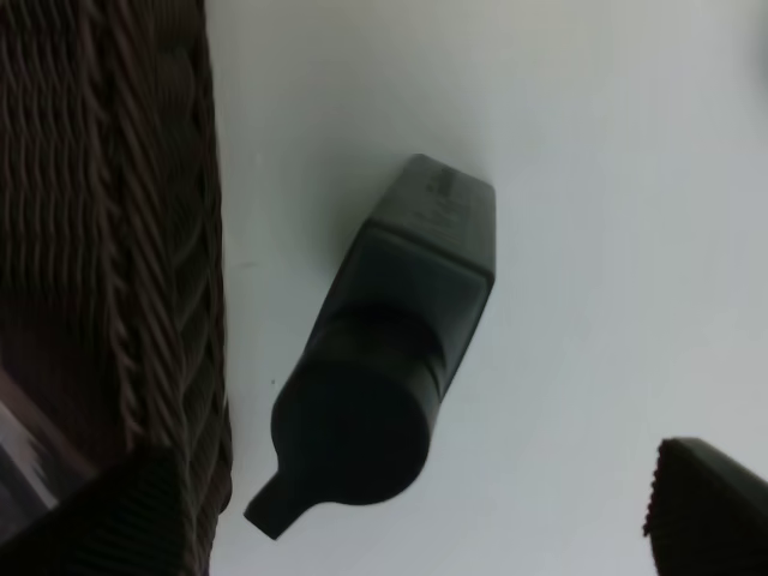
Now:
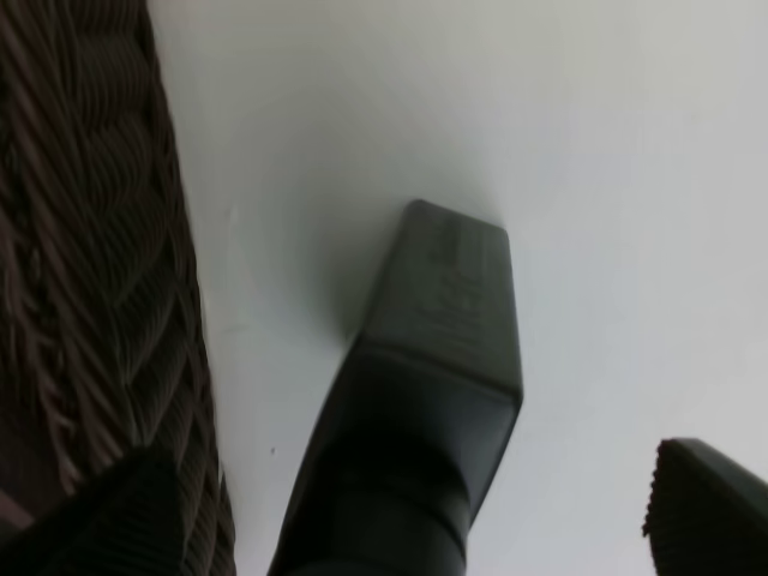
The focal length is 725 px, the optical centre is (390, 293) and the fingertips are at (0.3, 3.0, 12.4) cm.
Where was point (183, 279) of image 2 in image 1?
[209, 209]
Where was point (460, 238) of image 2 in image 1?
[454, 181]
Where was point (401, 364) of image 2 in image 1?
[400, 243]
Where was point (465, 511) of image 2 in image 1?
[440, 372]
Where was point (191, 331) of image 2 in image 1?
[212, 258]
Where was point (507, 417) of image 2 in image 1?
[481, 294]
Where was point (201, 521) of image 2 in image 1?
[205, 436]
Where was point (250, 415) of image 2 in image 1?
[255, 348]
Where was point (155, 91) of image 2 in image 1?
[202, 39]
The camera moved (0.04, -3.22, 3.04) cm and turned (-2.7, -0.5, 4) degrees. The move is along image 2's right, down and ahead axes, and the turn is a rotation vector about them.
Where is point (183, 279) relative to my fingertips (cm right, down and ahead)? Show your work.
Same point in image 1: (209, 209)
Lens distortion: small
Corrected for the turn = (209, 209) rotated by (2.7, 0.5, -4) degrees = (208, 187)
Shift in y = 187 - 279 = -92 px
Pixels from centre = 187 - 293 = -106 px
Depth = (focal length · move down - pixels from centre · move ahead) / shift = (725 · (-3.22) - (-106) · 3.04) / (-92) = (-2334.5 - (-322.24)) / (-92) = -2012.26 / (-92) = 21.9 cm
Right of the camera = (x - centre x) · depth / focal length = (183 - 390) · 21.9 / 725 = -6.3 cm
Down from the camera = (y - centre y) · depth / focal length = (279 - 293) · 21.9 / 725 = -0.4 cm
From the fingertips = (right, down, depth) - fingertips = (-6.3, -0.4, 21.9) - (0.3, 3.0, 12.4) = (-6.6, -3.4, 9.5) cm
Between the fingers? no
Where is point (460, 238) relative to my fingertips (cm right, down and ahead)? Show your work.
Same point in image 1: (454, 181)
Lens distortion: small
Corrected for the turn = (454, 181) rotated by (2.7, 0.5, -4) degrees = (452, 141)
Shift in y = 141 - 238 = -97 px
Pixels from centre = 141 - 293 = -152 px
Depth = (focal length · move down - pixels from centre · move ahead) / shift = (725 · (-3.22) - (-152) · 3.04) / (-97) = (-2334.5 - (-462.08)) / (-97) = -1872.42 / (-97) = 19.3 cm
Right of the camera = (x - centre x) · depth / focal length = (460 - 390) · 19.3 / 725 = 1.9 cm
Down from the camera = (y - centre y) · depth / focal length = (238 - 293) · 19.3 / 725 = -1.5 cm
From the fingertips = (right, down, depth) - fingertips = (1.9, -1.5, 19.3) - (0.3, 3.0, 12.4) = (1.6, -4.5, 6.9) cm
Between the fingers? no
